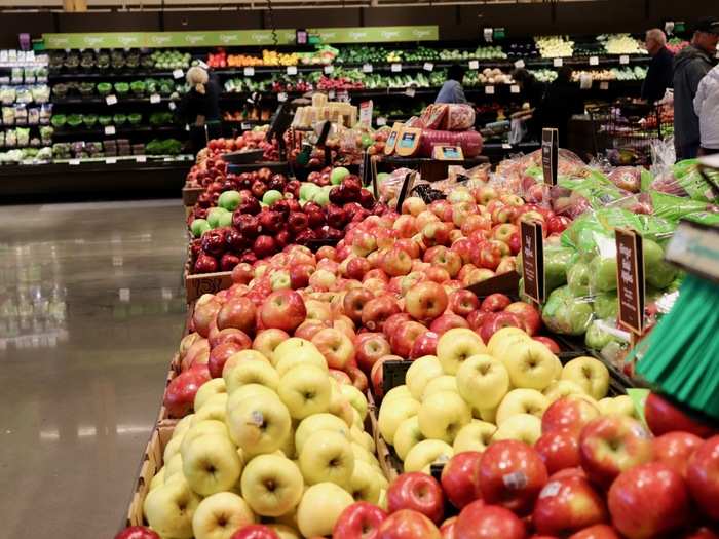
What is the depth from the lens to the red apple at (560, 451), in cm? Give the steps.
Edge pixels: (534, 448), (577, 436)
True size across the view ≈ 6.8 cm
Size in pixels = √((577 − 534)² + (448 − 436)²) = 45 px
Focal length ≈ 830 px
Depth = focal length × true size / size in pixels = 830 × 6.8 / 45 = 125.4 cm
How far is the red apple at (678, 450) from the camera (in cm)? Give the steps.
Edge pixels: (655, 437), (690, 455)
True size across the view ≈ 4.8 cm
Size in pixels = √((690 − 655)² + (455 − 437)²) = 39 px
Depth = focal length × true size / size in pixels = 830 × 4.8 / 39 = 102.2 cm
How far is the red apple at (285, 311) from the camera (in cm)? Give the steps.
Edge pixels: (258, 311), (306, 311)
True size across the view ≈ 14.6 cm
Size in pixels = 306 − 258 = 48 px
Depth = focal length × true size / size in pixels = 830 × 14.6 / 48 = 252.5 cm
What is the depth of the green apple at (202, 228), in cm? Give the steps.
Edge pixels: (191, 233), (208, 221)
True size across the view ≈ 12.9 cm
Size in pixels = √((208 − 191)² + (233 − 221)²) = 21 px
Depth = focal length × true size / size in pixels = 830 × 12.9 / 21 = 509.9 cm
